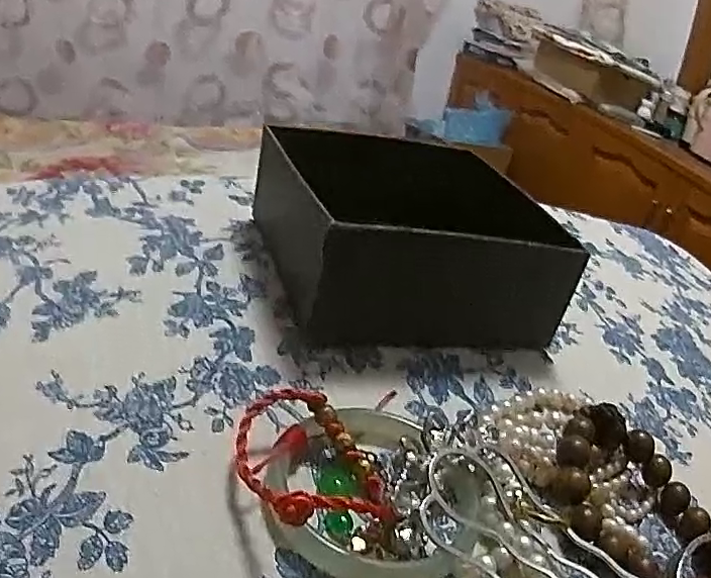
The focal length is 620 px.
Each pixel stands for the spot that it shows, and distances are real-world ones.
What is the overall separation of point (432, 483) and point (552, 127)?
6.220ft

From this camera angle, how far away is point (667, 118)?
5.897 feet

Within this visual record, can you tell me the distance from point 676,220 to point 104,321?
5.109ft

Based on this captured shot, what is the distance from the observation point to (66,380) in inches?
8.19

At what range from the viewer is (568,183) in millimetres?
1823

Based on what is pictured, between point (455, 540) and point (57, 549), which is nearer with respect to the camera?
point (57, 549)

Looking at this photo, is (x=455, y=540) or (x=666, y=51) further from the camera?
(x=666, y=51)

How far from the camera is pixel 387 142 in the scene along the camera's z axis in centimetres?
35.2

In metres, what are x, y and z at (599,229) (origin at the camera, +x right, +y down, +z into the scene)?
(0.204, -0.057, 0.495)

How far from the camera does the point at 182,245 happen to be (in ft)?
1.022

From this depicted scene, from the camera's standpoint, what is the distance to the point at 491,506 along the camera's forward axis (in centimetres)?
19.1

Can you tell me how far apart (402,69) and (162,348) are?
87.10 inches

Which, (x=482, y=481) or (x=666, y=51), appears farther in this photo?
(x=666, y=51)

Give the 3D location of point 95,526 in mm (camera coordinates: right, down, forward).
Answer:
(-75, 67, 158)

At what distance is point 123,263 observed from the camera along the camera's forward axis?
28.5 centimetres

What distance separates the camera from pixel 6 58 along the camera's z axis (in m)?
1.725

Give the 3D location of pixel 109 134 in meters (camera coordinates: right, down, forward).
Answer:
(-0.537, -0.372, 1.312)

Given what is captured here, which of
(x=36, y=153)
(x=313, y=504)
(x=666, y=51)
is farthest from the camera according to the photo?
(x=666, y=51)

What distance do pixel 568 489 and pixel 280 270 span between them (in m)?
0.162

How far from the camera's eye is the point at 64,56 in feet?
5.939

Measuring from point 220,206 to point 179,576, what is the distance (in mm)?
246

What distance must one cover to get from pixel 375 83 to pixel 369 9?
0.946 feet

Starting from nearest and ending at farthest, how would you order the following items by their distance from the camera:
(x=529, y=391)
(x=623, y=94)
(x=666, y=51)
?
(x=529, y=391), (x=623, y=94), (x=666, y=51)
